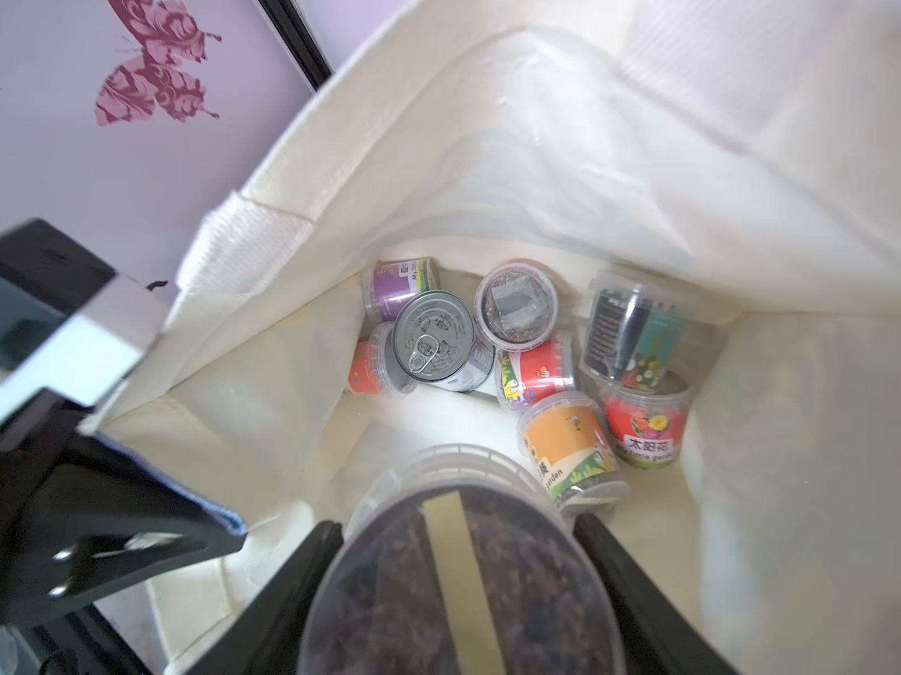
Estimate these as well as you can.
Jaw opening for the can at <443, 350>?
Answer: 7.1 centimeters
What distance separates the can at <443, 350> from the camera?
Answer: 31.8 centimeters
